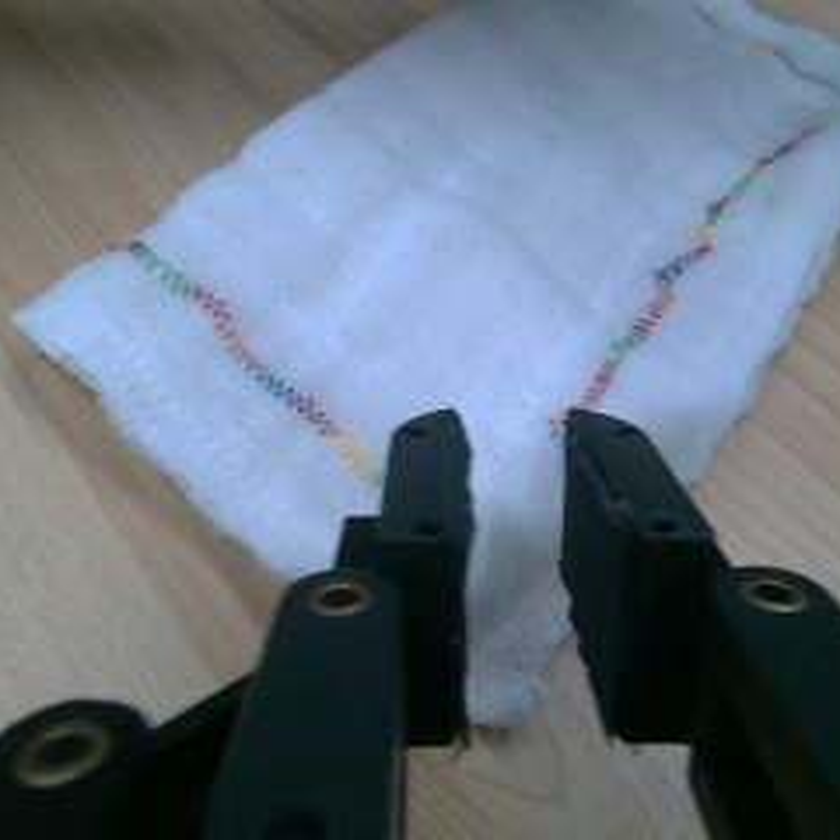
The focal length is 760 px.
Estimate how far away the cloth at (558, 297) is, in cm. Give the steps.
Actual span ≈ 14.2 cm
Endpoints: (300, 107), (731, 425)
Apparent span = sqrt((731 - 300)^2 + (425 - 107)^2) = 536 px
Depth = focal length * actual span / apparent span = 760 * 14.2 / 536 = 20.1 cm
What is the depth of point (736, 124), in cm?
23.9
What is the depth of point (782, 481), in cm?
17.8
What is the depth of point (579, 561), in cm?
8.8
